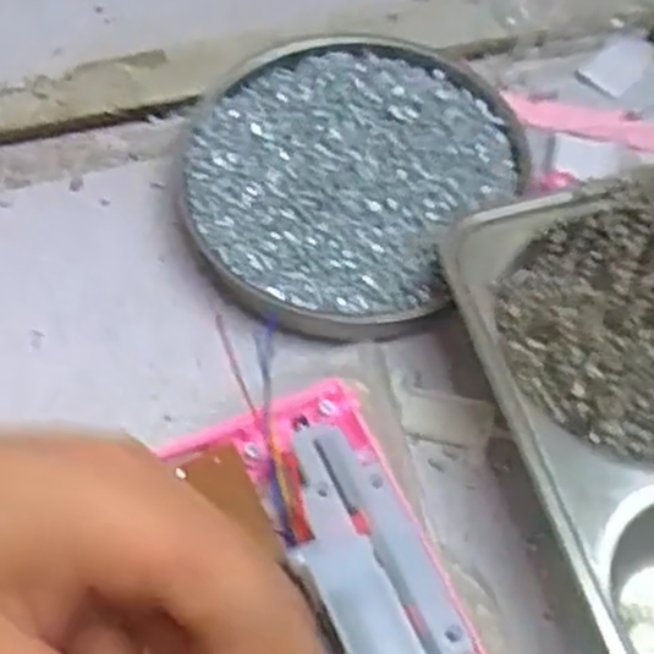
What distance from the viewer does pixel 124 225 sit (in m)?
0.39

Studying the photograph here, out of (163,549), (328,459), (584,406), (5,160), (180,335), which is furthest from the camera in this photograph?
(5,160)

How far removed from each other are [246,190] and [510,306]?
0.12 metres

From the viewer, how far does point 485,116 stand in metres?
0.40

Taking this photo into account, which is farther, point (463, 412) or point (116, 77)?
point (116, 77)

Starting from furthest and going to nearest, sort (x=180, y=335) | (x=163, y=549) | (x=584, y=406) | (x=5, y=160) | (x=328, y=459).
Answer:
(x=5, y=160) → (x=180, y=335) → (x=584, y=406) → (x=328, y=459) → (x=163, y=549)

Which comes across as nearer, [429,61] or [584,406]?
[584,406]

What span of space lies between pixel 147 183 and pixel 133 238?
0.03 metres

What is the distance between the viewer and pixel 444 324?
1.232 ft

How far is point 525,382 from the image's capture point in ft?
1.08

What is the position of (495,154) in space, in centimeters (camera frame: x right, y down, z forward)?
(6.6, -6.8, 39.4)

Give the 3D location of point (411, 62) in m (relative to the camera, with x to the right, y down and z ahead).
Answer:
(0.033, -0.108, 0.410)

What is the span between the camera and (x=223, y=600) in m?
0.18

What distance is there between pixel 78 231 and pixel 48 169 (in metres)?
0.04

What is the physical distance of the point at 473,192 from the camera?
38.6 cm

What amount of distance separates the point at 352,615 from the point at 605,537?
0.10 m

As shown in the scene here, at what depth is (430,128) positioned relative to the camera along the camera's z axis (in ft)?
1.30

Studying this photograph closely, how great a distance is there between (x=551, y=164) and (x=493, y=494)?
14.5 centimetres

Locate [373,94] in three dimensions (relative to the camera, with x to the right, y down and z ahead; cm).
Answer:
(1.8, -9.4, 40.2)

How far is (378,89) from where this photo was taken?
403mm

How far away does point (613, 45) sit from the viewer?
0.45 meters

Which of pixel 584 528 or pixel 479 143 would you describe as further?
pixel 479 143

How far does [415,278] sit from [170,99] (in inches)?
5.70
